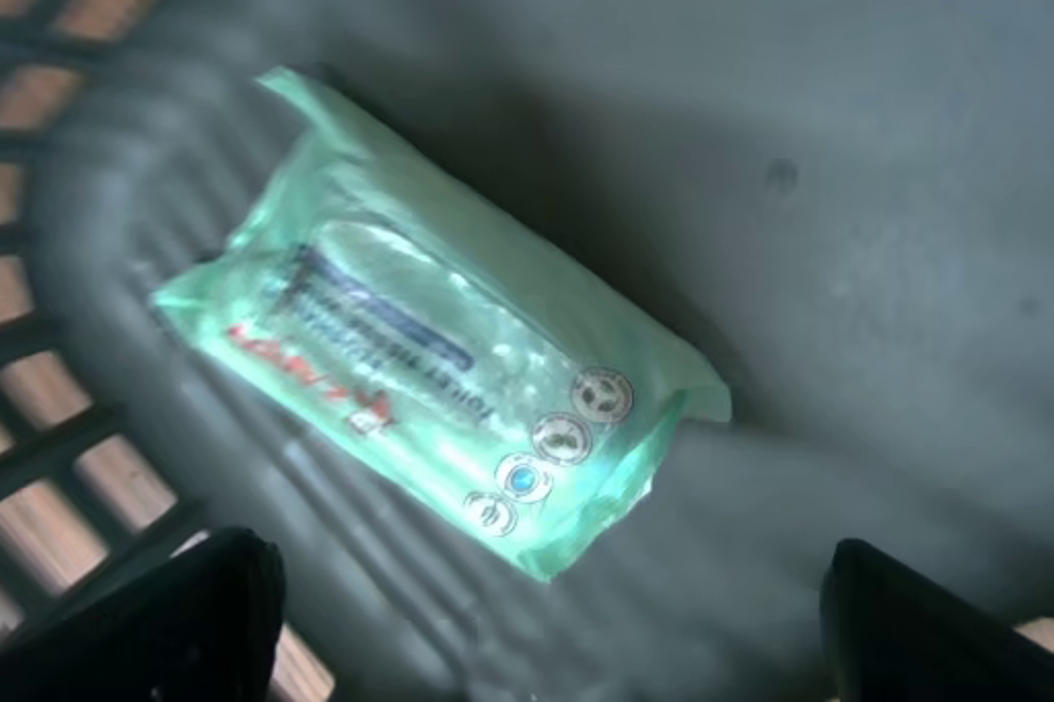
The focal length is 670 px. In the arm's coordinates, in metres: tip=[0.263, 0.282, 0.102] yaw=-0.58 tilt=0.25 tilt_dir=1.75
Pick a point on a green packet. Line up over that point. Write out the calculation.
Green packet: pixel (441, 406)
Going straight down, the gripper lands at: (588, 410)
Offset right in the image ≈ -0.035 m
Offset up in the image ≈ -0.001 m
Image right, in the arm's axes = (cos(yaw), sin(yaw)) = (cos(-0.58), sin(-0.58)) = (0.836, -0.548)
Image up, in the arm's axes = (-sin(yaw), cos(yaw)) = (0.548, 0.836)
Move = offset right × image right + offset up × image up = -0.035 × (0.836, -0.548) + (-0.001) × (0.548, 0.836) = (-0.030, 0.018) m
Target = tip + move = (0.263, 0.282) + (-0.030, 0.018) = (0.233, 0.300) m
Distance to move = √((-0.030)² + 0.018²) = 0.035 m
Already lined up (within 0.02 m)? 0.035 ≥ 0.02, so no
